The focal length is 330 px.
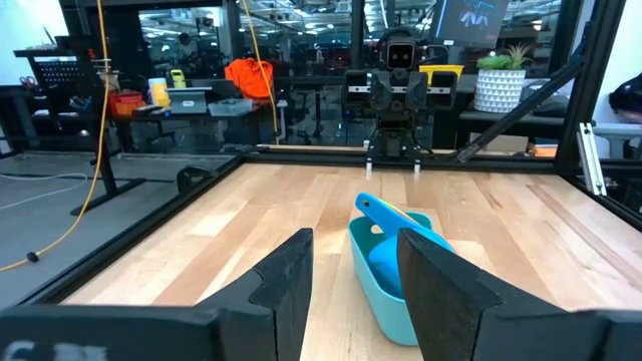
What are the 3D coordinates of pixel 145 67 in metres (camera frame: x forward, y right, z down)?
(3.687, -2.037, -1.333)

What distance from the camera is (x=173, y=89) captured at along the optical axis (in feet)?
6.922

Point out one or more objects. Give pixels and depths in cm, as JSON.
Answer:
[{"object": "light blue cup", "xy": [386, 256], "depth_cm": 30.3}]

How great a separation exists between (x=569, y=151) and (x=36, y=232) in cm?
310.0

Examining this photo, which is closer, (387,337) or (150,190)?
(387,337)

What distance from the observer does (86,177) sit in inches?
133.98

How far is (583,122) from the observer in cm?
65.0

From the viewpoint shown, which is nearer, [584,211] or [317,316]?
[317,316]

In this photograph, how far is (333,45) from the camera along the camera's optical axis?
3.526 meters

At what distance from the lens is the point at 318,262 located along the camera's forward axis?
1.367ft

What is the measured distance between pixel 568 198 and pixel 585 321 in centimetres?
68.0

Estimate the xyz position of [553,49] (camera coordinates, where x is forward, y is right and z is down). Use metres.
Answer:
(3.309, 2.363, -1.386)

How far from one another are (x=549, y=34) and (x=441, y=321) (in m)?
4.242

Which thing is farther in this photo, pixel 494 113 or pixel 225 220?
pixel 494 113

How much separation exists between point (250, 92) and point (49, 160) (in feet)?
10.049

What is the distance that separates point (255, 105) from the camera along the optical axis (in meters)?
2.225

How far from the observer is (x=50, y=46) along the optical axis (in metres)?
2.045

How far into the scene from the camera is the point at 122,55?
3654mm
